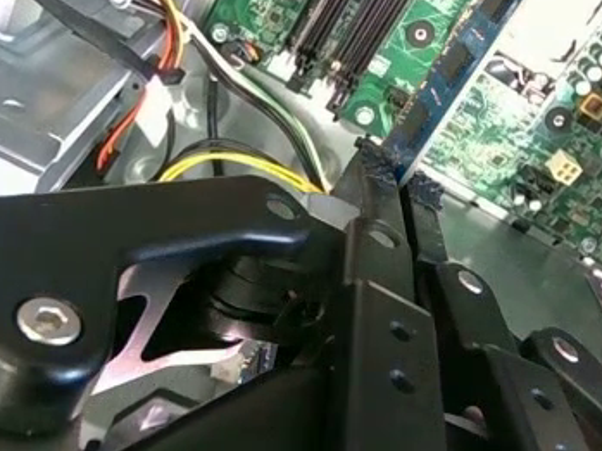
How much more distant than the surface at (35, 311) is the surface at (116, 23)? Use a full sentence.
The depth gap between the surface at (35, 311) and the farther surface at (116, 23) is 24.5 cm.

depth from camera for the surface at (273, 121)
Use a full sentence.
The camera sees the surface at (273, 121) at a depth of 31.6 cm.

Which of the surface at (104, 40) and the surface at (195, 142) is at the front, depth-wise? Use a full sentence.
Between the surface at (104, 40) and the surface at (195, 142), the one closer to the camera is the surface at (104, 40).

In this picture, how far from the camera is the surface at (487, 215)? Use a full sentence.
The image puts the surface at (487, 215) at a depth of 33.1 cm.

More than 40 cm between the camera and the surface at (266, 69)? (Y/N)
N.

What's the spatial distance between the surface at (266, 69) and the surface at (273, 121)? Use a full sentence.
The real-world distance between the surface at (266, 69) and the surface at (273, 121) is approximately 2.5 cm.

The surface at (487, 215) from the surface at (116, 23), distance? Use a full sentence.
Between the surface at (487, 215) and the surface at (116, 23), the distance is 19.6 cm.

